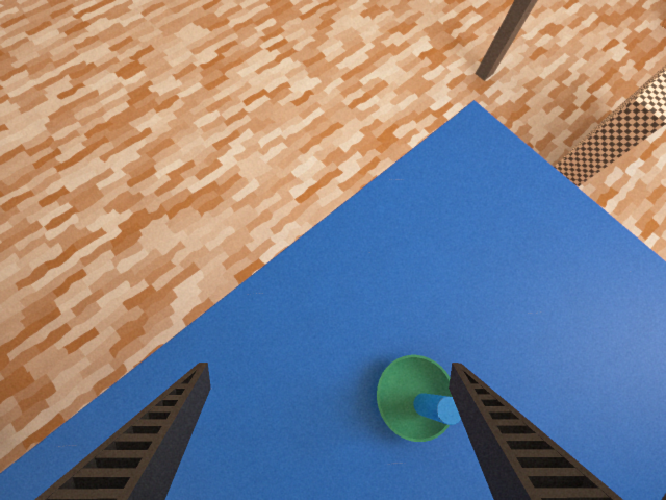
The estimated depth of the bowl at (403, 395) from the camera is 0.44 meters.
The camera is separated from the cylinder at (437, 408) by 0.36 meters.
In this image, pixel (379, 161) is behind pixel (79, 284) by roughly 0.25 meters.
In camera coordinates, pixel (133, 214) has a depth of 1.45 meters.
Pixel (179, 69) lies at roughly 1.70 meters from the camera.
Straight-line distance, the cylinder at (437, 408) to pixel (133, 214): 1.45 meters.
